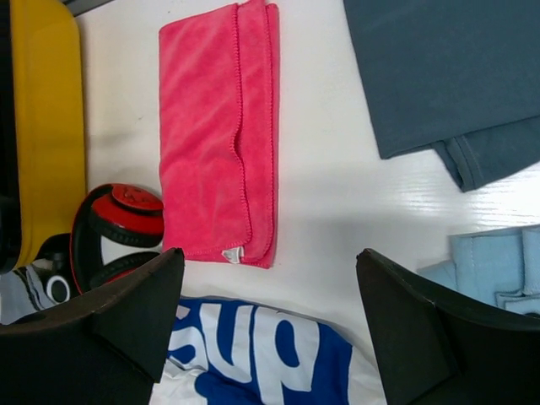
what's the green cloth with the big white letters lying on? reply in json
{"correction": "the cloth with the big white letters is blue, not green", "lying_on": "a white surface"}
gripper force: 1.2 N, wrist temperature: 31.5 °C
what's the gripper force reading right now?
the gripper force is reading 1.2 N.
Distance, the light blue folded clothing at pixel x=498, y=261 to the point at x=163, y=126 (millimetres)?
around 379mm
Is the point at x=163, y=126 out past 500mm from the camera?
no
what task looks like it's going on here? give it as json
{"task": "folding or sorting cloths and clothes on a white surface"}
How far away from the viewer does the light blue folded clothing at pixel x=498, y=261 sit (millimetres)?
around 252mm
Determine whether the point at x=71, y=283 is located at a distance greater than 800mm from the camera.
no
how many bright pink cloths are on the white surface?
there is one bright pink cloth.
